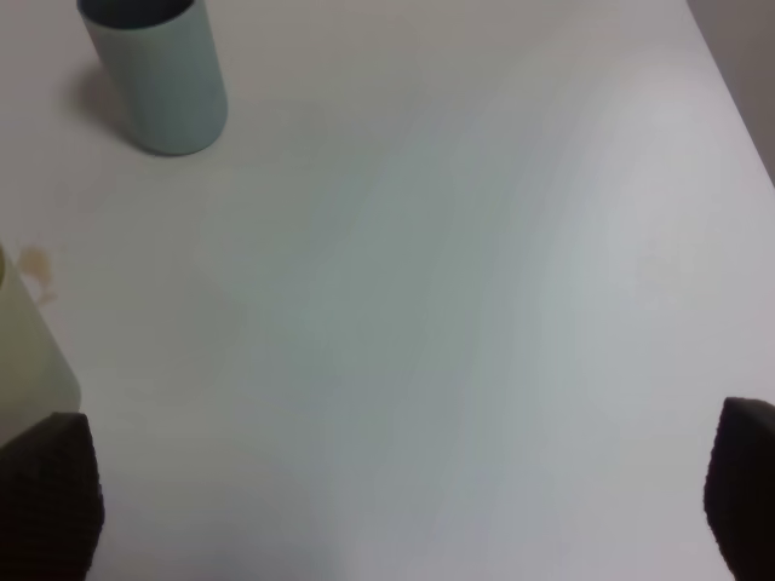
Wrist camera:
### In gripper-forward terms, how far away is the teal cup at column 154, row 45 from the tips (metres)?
0.312

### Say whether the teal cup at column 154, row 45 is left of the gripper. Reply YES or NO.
YES

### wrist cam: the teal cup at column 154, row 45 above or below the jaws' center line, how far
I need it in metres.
up: 0.047

